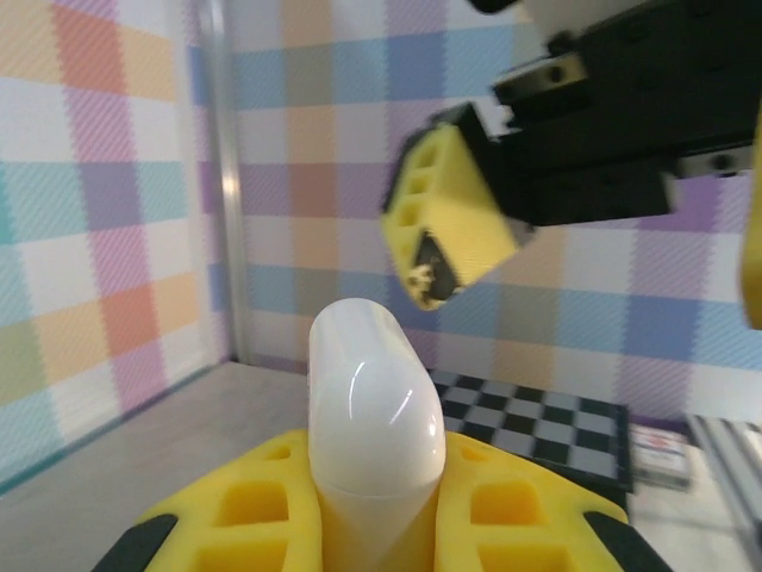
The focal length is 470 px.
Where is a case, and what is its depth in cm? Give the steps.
Position in the image: (375, 406)
Edge pixels: (308, 435), (445, 433)
Span in pixels = sqrt((445 - 308)^2 + (435 - 433)^2) = 137 px
Physical span: about 2.1 cm
Distance from the camera = focal length * physical span / span in pixels = 470 * 2.1 / 137 = 7.2 cm
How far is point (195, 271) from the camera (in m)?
0.789
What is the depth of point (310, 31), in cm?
70.7
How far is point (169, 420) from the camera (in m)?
0.635
